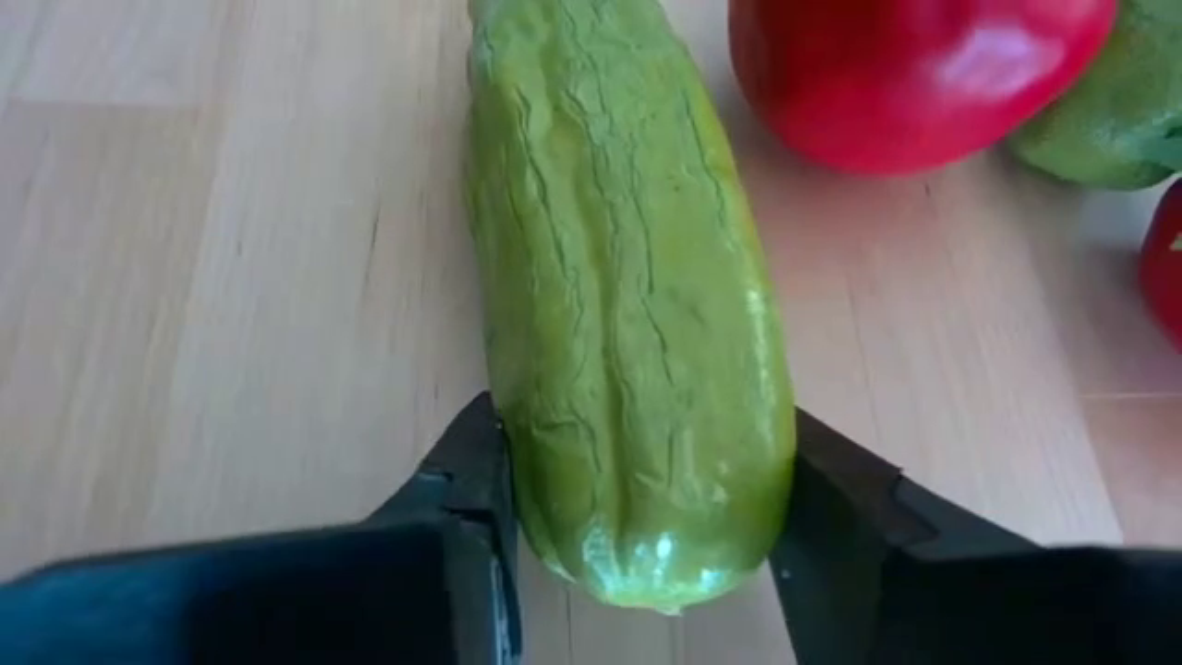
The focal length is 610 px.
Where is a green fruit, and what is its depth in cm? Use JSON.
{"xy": [638, 372], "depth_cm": 8.4}
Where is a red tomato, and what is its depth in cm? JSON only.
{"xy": [889, 84], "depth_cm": 10.4}
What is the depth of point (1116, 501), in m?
0.122
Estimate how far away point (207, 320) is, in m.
0.120
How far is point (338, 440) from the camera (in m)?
0.114
